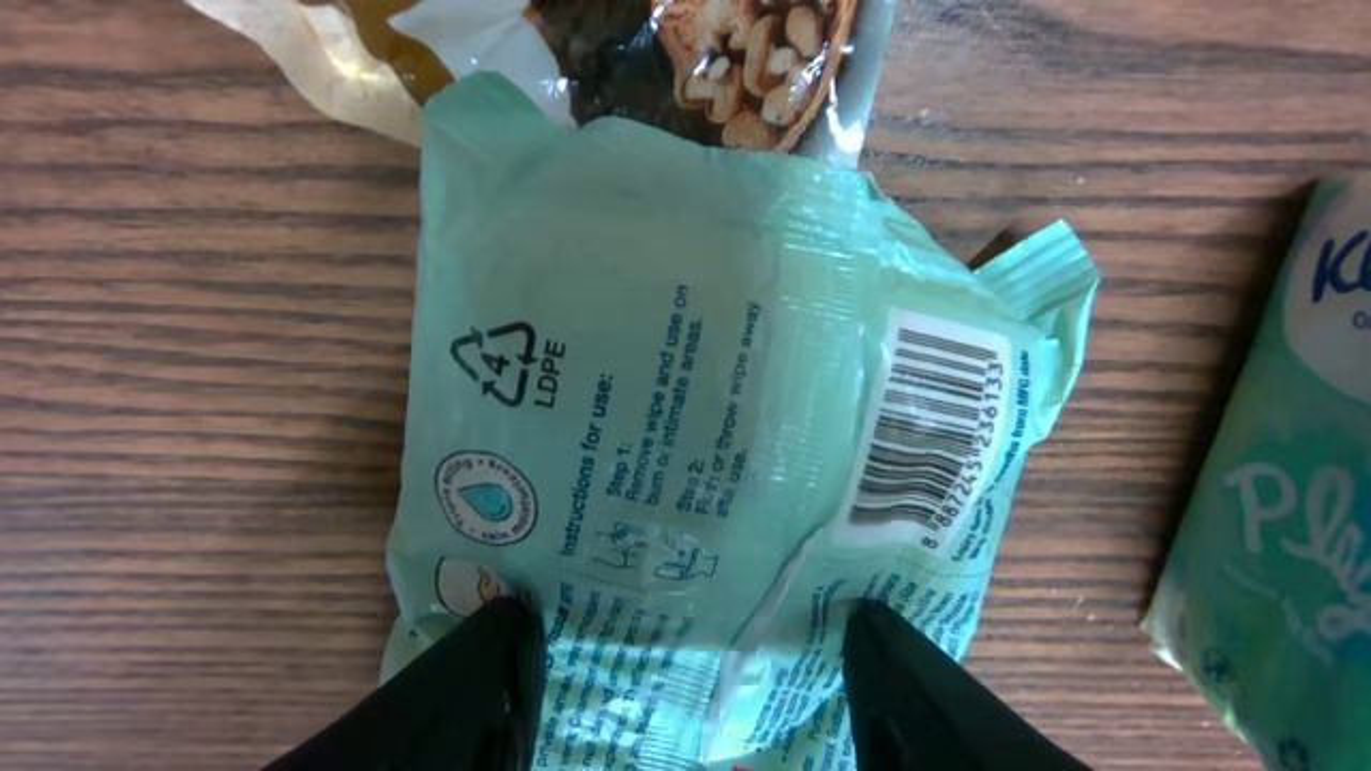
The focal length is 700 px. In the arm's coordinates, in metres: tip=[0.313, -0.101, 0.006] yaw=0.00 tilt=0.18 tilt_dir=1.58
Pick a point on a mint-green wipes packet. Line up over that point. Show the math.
Mint-green wipes packet: at (643, 407)
Spot straight below the gripper: (681, 632)
Offset right in the picture ≈ -0.004 m
Offset up in the picture ≈ 0.035 m
Picture right, in the arm's axes = (cos(yaw), sin(yaw)) = (cos(0.00), sin(0.00)) = (1.000, 0.000)
Picture up, in the arm's axes = (-sin(yaw), cos(yaw)) = (0.000, 1.000)
Move = offset right × picture right + offset up × picture up = -0.004 × (1.000, 0.000) + 0.035 × (0.000, 1.000) = (-0.004, 0.035) m
New position = tip + move = (0.313, -0.101) + (-0.004, 0.035) = (0.309, -0.066) m
Distance to move = √((-0.004)² + 0.035²) = 0.035 m
Lined up to begin with (within 0.02 m)? 0.035 ≥ 0.02, so no
